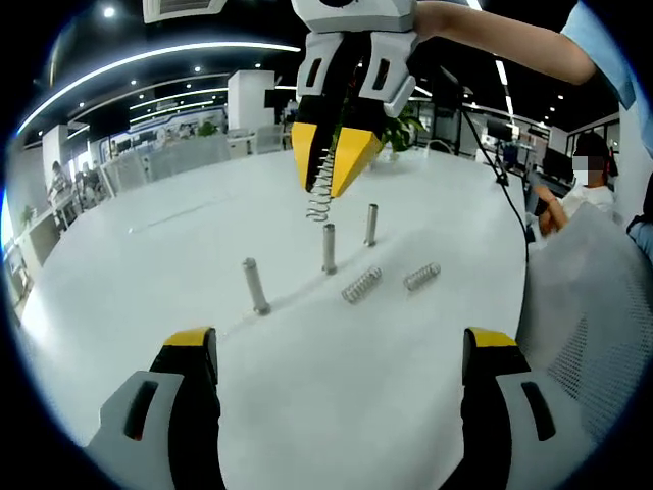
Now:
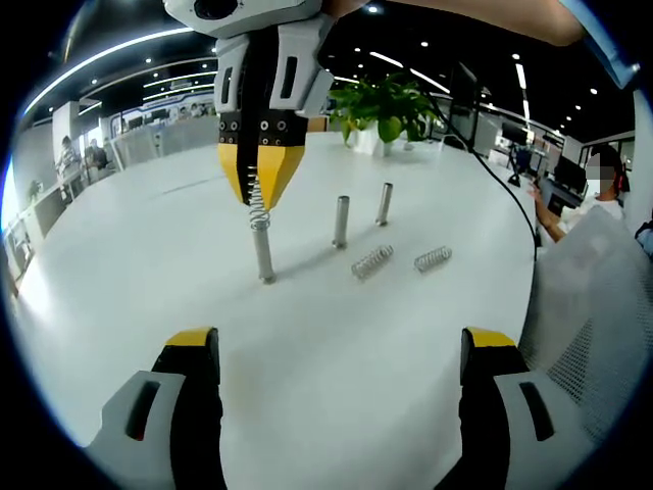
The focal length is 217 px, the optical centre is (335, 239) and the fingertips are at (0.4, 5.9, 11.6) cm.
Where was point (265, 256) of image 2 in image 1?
[257, 288]
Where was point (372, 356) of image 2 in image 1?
[367, 378]
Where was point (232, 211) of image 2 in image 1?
[224, 242]
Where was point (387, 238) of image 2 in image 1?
[375, 259]
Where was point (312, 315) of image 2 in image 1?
[306, 344]
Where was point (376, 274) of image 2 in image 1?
[366, 298]
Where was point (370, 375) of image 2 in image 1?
[367, 395]
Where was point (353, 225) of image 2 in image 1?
[341, 249]
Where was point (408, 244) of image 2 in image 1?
[397, 263]
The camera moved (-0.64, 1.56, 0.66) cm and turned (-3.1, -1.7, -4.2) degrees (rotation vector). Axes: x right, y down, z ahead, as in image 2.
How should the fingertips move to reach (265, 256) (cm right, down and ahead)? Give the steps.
In image 1: (257, 288)
Lens distortion: too large to triangulate
Estimated depth ~ 17.3 cm
Right of the camera ~ -5.8 cm
Down from the camera ~ 1.5 cm
Offset = (right, down, depth) - fingertips = (-5.8, 1.5, 17.3) - (0.4, 5.9, 11.6) = (-6.2, -4.4, 5.7) cm
Would the fingertips close on that exact spot? no
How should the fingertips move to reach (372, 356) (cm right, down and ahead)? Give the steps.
In image 1: (367, 378)
Lens distortion: too large to triangulate
Estimated depth ~ 13.6 cm
Right of the camera ~ 2.7 cm
Down from the camera ~ 8.4 cm
Offset = (right, down, depth) - fingertips = (2.7, 8.4, 13.6) - (0.4, 5.9, 11.6) = (2.3, 2.5, 2.0) cm
Would the fingertips close on that exact spot? no
